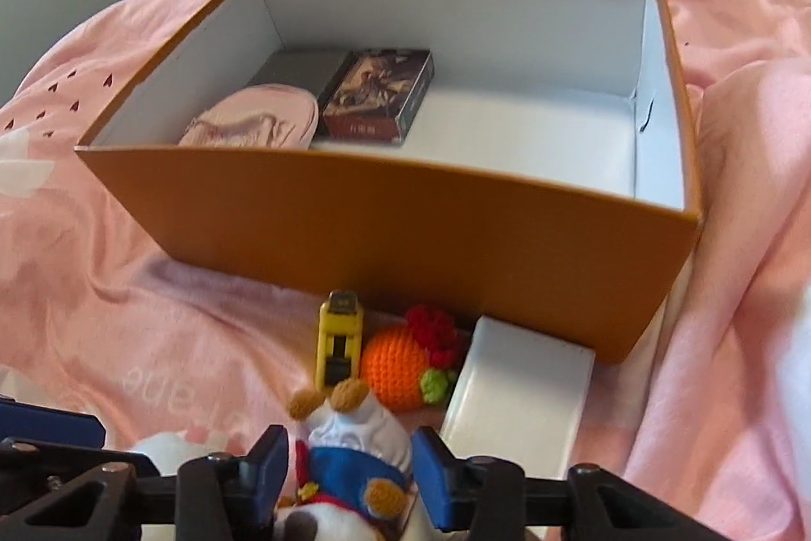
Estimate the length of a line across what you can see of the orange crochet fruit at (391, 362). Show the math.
Actual size ≈ 4.0 cm
Edge pixels: (372, 337), (424, 404)
Size in the image = √((424 - 372)² + (404 - 337)²) = 85 px
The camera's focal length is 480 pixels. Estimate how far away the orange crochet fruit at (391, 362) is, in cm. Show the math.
Distance = focal length × actual size / size in the image = 480 × 4.0 / 85 = 22.6 cm
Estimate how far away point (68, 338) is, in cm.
28.8
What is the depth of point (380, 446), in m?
0.194
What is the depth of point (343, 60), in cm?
32.9
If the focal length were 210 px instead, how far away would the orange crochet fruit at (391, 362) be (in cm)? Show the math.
Distance = focal length × actual size / size in the image = 210 × 4.0 / 85 = 9.9 cm
